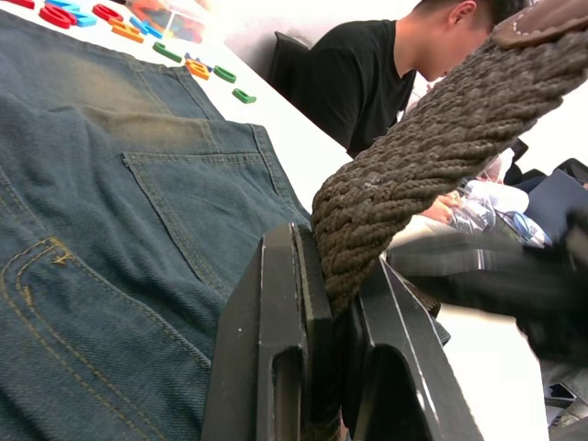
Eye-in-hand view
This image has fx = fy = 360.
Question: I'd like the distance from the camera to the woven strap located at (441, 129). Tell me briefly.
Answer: About 65 millimeters.

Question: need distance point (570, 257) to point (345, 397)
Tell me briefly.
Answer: Straight line: 138 millimeters.

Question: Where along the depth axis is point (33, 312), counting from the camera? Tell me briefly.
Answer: About 154 millimeters.

